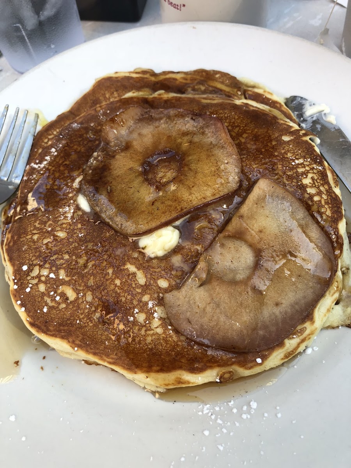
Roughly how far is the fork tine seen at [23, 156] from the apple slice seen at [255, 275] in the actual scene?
6.0 inches.

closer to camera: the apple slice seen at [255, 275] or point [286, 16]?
The apple slice seen at [255, 275].

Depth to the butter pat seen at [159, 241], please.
8.6 inches.

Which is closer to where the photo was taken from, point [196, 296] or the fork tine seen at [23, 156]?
Point [196, 296].

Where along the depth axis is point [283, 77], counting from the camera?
10.1 inches.

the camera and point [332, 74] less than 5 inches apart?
No.

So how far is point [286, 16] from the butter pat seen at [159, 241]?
8.5 inches.

